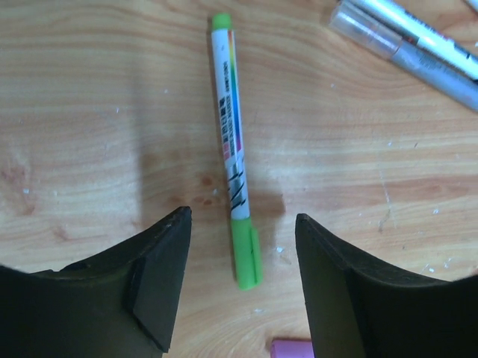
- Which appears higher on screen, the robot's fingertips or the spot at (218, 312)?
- The robot's fingertips.
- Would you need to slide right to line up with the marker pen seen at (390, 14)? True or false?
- True.
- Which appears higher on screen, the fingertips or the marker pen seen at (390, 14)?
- The marker pen seen at (390, 14).
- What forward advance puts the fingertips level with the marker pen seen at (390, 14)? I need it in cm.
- 8.1 centimeters.
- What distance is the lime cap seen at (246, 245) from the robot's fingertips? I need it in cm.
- 1.7 centimeters.
